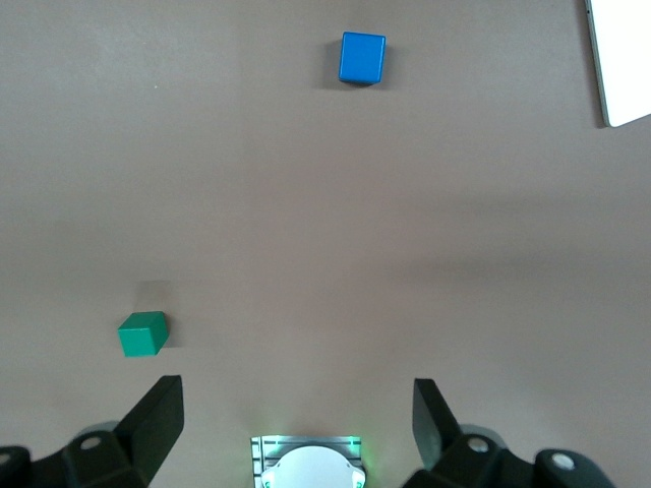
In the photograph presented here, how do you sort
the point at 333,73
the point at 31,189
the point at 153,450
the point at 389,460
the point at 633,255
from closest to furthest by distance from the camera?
the point at 153,450 → the point at 333,73 → the point at 31,189 → the point at 633,255 → the point at 389,460

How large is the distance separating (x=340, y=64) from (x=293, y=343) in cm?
41.4

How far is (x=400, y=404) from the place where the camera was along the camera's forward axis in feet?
2.22

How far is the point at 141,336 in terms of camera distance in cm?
56.9

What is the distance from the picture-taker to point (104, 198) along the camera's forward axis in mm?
553

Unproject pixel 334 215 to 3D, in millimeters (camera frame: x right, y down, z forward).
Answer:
(9, -44, 563)

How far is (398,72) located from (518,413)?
600 mm

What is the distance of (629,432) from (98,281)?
940 mm

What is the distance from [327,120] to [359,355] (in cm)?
36.9

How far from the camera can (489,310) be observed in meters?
0.62

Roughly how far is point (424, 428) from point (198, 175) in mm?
488

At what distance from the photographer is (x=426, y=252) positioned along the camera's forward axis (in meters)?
0.58

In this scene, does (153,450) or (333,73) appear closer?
(153,450)

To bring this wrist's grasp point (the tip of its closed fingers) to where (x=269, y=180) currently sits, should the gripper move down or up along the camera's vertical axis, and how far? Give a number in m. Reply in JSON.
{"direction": "up", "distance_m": 0.150}

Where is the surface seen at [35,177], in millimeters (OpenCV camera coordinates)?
(-407, -95, 542)

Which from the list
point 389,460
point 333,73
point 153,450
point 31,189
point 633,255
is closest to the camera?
point 153,450

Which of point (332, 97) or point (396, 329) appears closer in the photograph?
point (332, 97)

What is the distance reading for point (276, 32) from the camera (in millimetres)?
485

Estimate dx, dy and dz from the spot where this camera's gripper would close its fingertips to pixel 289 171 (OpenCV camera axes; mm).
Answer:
(-42, -162, 379)

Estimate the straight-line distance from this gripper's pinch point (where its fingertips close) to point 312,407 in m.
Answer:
0.56

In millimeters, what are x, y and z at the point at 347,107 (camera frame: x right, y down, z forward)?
(25, -182, 515)

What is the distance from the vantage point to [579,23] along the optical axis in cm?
48.4

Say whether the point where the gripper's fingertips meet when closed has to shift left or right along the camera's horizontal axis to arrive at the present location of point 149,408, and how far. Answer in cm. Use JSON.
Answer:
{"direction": "left", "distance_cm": 4.5}

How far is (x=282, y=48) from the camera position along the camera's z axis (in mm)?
491

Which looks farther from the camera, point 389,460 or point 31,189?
point 389,460

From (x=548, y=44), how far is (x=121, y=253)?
64.8 centimetres

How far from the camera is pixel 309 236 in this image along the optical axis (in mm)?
574
